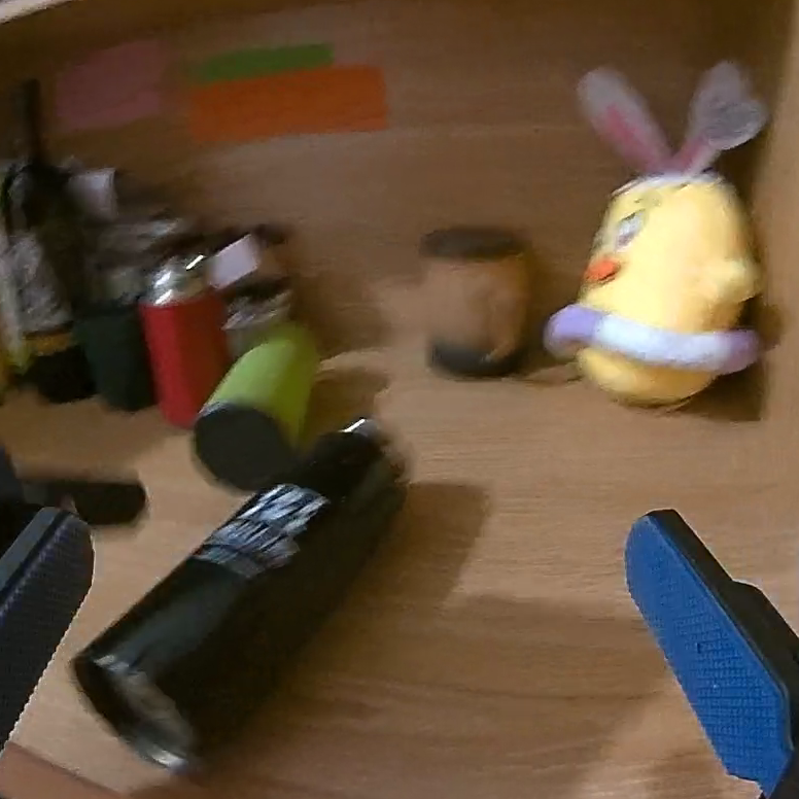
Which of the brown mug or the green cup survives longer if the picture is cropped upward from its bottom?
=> the brown mug
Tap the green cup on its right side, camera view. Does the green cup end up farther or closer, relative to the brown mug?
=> farther
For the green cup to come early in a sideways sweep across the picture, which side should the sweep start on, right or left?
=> left
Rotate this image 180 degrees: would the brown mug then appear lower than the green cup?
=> yes
